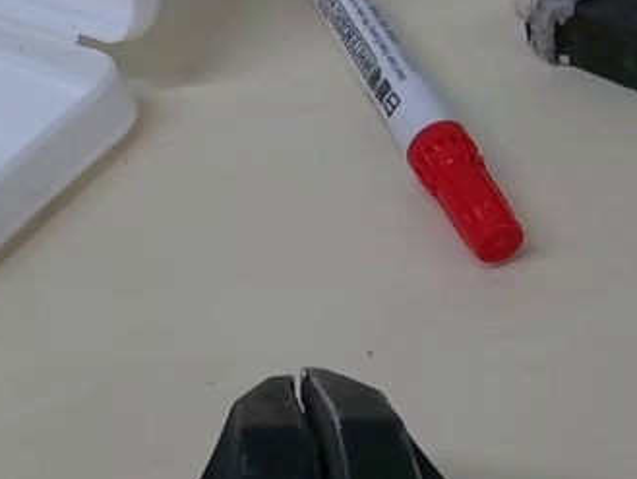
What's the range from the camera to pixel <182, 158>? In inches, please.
8.3
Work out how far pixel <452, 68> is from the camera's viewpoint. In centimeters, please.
21.2
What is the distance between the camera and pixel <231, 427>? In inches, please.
3.1
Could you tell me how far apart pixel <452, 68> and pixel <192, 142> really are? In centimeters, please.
7.2
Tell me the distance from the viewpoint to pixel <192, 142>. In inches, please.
8.5
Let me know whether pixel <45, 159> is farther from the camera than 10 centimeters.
Yes
